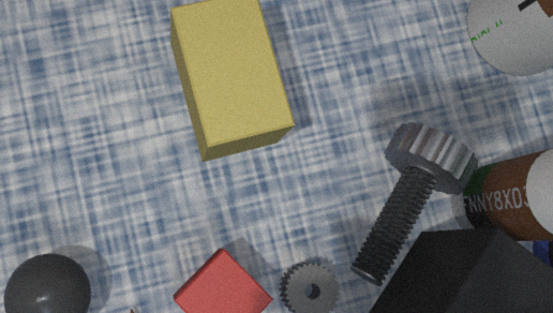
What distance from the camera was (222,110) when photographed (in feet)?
0.959

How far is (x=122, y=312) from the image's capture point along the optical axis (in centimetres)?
32.4

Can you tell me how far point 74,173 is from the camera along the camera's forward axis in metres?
0.330

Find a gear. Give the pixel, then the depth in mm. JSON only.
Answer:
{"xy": [318, 294], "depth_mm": 328}

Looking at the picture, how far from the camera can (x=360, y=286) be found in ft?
1.148

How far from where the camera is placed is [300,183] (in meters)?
0.353

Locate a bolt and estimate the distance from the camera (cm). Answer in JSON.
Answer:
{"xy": [421, 174], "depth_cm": 33.4}

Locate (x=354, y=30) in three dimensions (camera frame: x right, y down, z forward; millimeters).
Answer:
(48, -78, 373)

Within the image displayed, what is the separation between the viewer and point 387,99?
0.370 metres

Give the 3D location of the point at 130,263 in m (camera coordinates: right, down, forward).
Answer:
(-0.082, 0.060, 0.329)

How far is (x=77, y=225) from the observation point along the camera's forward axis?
12.86 inches

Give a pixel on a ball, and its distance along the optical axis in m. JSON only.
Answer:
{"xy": [47, 296], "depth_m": 0.279}

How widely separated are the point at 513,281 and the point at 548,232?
0.034 m

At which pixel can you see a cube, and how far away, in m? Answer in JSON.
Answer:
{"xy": [222, 298], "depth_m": 0.300}

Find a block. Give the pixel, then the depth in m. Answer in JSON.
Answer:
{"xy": [229, 75], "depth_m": 0.296}

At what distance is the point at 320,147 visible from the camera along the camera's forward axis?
358 mm
